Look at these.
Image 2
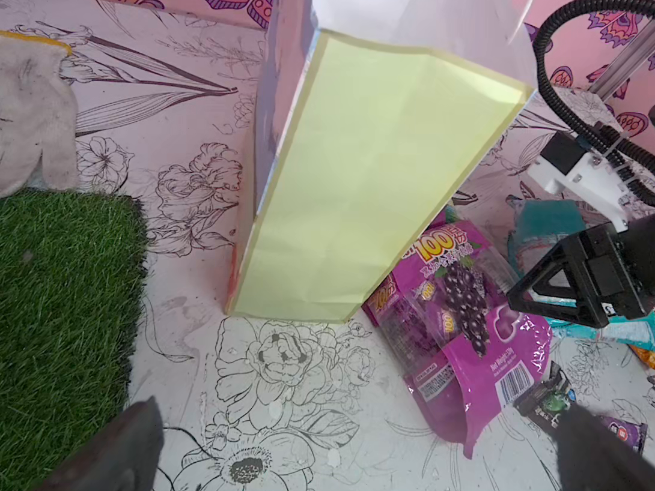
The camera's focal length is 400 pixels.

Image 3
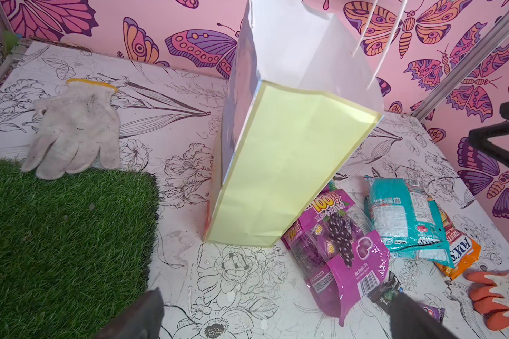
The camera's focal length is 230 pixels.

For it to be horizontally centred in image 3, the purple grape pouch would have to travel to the left.
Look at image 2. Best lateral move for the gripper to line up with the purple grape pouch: right.
